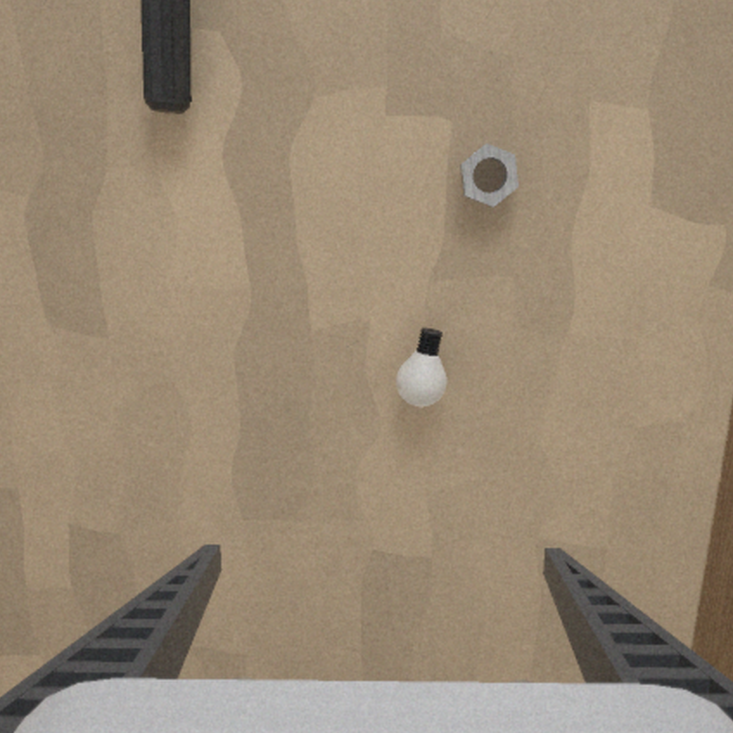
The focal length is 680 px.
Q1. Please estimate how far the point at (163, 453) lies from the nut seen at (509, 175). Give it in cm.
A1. 24.0 centimeters

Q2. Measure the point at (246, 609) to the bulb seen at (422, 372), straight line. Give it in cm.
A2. 18.9 centimeters

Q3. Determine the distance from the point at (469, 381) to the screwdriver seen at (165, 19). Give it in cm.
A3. 22.6 centimeters

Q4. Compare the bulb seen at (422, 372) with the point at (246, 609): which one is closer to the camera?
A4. The bulb seen at (422, 372)

